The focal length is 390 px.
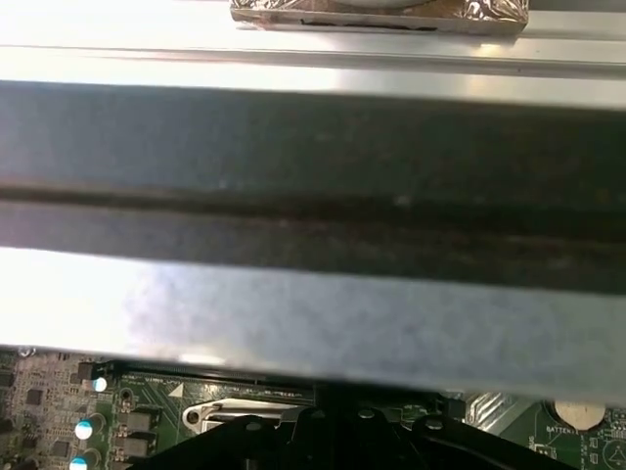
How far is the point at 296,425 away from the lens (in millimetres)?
104

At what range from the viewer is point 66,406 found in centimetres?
17.6

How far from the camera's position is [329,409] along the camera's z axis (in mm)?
116

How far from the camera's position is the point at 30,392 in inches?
6.97

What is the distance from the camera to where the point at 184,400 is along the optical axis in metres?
0.172

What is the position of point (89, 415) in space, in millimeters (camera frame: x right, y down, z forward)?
(-101, 79, 174)

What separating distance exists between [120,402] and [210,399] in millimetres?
42

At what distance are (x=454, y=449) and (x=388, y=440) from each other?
0.018 metres

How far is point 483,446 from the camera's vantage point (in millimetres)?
97

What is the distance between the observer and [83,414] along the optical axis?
0.573ft

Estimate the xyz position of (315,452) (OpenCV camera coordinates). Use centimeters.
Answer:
(0.1, 5.0, 9.0)

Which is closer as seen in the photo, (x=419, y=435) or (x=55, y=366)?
(x=419, y=435)

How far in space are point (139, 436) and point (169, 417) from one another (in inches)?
0.57

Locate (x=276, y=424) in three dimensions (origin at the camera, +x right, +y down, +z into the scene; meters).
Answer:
(-0.010, 0.051, 0.108)

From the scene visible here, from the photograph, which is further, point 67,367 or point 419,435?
point 67,367

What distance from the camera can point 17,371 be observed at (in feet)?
0.589

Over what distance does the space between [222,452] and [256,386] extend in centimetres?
7.9

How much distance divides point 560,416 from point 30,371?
0.770 feet

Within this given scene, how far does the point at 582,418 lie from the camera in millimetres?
156

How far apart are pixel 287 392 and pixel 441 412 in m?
0.065
